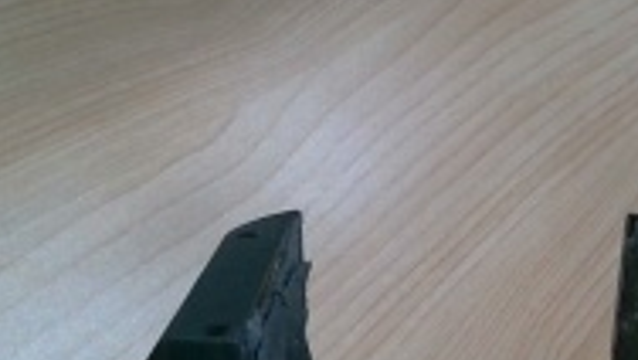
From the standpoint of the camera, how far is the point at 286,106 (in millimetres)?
226

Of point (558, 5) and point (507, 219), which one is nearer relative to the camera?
point (507, 219)

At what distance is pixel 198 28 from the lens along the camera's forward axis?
0.229 metres

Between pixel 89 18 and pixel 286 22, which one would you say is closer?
pixel 89 18

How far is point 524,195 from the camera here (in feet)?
0.793

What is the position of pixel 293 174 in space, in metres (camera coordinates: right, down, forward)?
(-0.007, -0.001, 0.214)

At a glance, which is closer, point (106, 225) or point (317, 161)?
point (106, 225)

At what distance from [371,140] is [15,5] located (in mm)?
105

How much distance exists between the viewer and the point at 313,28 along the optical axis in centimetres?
24.6

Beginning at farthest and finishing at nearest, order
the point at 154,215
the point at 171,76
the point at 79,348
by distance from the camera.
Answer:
the point at 171,76 → the point at 154,215 → the point at 79,348

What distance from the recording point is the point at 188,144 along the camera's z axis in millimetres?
208

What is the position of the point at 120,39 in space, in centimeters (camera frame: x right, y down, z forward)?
(-5.5, -3.9, 21.7)

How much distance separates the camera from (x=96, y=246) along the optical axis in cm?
18.4

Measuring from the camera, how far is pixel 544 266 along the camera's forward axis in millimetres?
230

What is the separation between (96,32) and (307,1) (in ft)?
0.227

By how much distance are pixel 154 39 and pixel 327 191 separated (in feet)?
0.216

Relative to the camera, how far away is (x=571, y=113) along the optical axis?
0.271 meters

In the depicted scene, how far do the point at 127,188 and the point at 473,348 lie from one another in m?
0.104

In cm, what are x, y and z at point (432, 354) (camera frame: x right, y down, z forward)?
(3.2, 4.9, 20.0)

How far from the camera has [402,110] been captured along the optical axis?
241mm

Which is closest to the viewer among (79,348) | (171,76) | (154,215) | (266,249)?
(266,249)

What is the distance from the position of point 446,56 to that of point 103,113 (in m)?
0.119

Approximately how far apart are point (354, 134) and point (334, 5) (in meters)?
0.051
